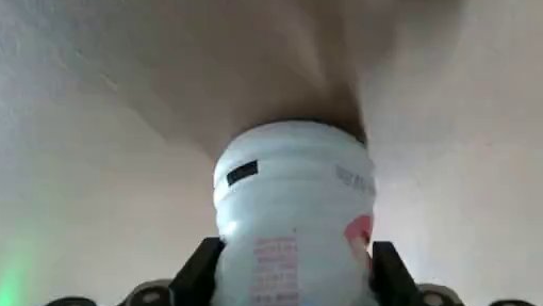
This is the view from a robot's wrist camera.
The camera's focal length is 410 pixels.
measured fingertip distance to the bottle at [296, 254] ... 4.3 cm.
